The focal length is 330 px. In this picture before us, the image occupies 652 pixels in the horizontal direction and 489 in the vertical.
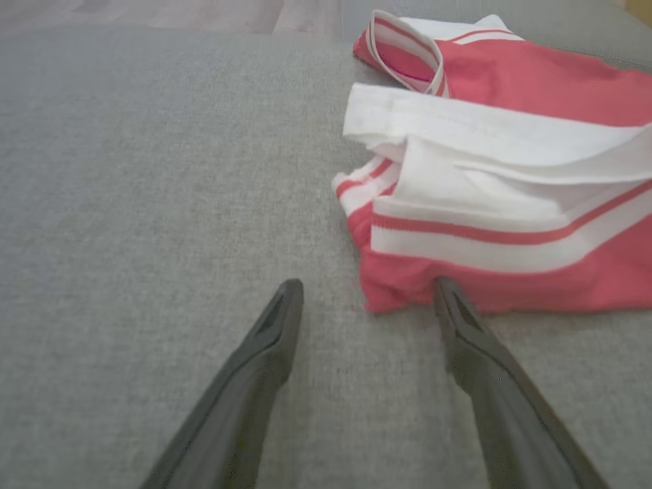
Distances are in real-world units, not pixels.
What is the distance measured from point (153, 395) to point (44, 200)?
0.096 m

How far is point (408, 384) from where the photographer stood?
9.2cm

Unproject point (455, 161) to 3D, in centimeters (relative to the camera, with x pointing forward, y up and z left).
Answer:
(11.8, 3.1, -4.8)

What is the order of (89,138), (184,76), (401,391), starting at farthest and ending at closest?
(184,76), (89,138), (401,391)

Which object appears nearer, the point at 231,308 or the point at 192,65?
the point at 231,308

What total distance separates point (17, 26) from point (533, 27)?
1.554 meters

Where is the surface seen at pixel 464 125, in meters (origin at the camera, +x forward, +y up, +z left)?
(0.128, 0.047, -0.055)

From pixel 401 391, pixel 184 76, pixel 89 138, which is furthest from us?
pixel 184 76

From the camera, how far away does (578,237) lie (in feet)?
0.357

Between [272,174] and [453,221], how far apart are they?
0.262 ft

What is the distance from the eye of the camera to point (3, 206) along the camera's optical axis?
0.135 metres

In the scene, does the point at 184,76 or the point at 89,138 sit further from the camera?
the point at 184,76

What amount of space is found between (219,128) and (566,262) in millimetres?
159

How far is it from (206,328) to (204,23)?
58.00 inches

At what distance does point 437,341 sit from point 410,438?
2.9 cm

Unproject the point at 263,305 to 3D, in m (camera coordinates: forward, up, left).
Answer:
(0.107, -0.019, 0.020)

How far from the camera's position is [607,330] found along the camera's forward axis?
100mm

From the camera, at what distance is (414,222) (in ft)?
0.328

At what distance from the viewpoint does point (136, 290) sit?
0.110 meters

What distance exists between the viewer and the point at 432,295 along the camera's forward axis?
0.100 m

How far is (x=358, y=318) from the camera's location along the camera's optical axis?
104mm

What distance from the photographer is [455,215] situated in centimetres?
9.9
